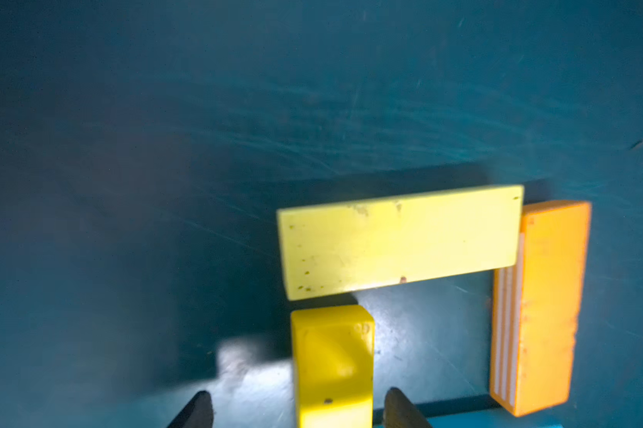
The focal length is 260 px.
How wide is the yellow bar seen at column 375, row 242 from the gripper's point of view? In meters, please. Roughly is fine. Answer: 0.03m
